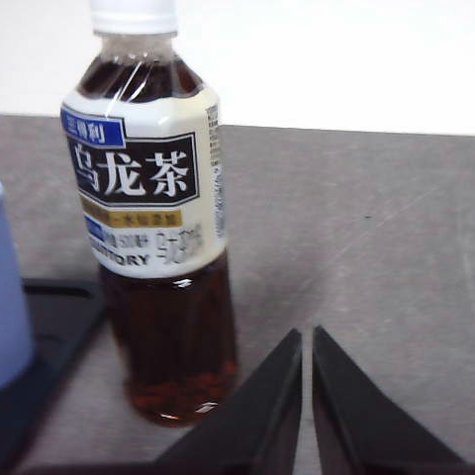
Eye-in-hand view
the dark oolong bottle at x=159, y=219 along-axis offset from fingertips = 3.3 in
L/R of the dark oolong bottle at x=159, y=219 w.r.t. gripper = Left
